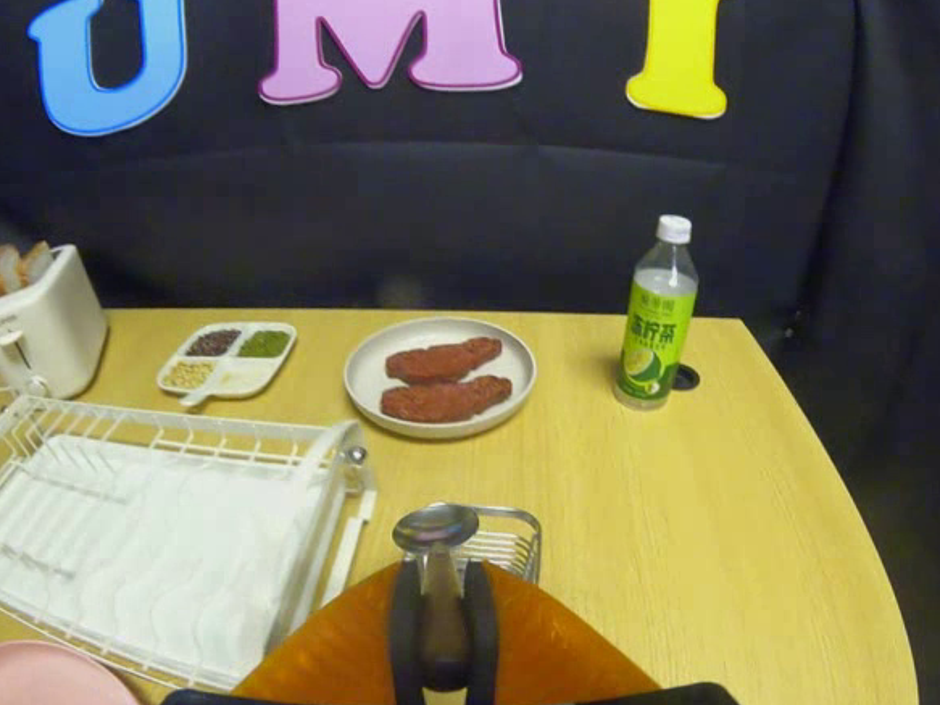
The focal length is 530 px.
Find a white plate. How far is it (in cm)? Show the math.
Pixel: (368, 383)
Opposite edges: (346, 386), (535, 370)
Apparent span = √((535 - 346)² + (386 - 370)²) = 190 px
True span ≈ 20.1 cm
Depth = focal length × true span / apparent span = 530 × 20.1 / 190 = 56.1 cm
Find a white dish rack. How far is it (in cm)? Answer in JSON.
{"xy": [136, 518], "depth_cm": 37.8}
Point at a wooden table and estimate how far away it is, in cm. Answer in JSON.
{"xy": [726, 531], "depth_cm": 36.4}
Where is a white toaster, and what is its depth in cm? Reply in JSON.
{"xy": [42, 326], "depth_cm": 48.0}
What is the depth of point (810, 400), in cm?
79.6
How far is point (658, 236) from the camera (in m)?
0.429
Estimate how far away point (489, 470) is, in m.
0.448
